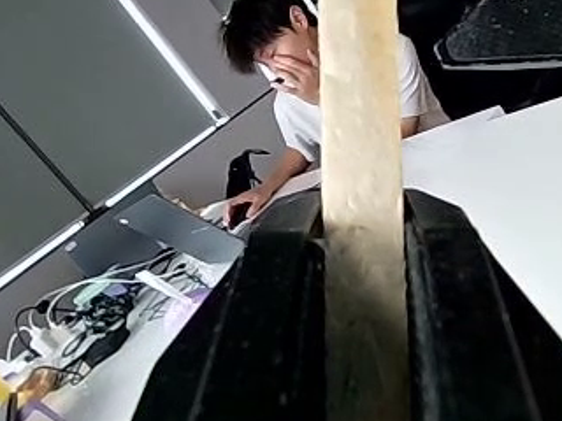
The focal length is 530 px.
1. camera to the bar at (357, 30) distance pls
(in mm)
82 millimeters or so.
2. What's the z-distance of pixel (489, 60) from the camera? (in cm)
Estimated at 12.1 centimeters.
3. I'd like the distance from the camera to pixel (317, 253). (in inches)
Close to 3.1 inches.
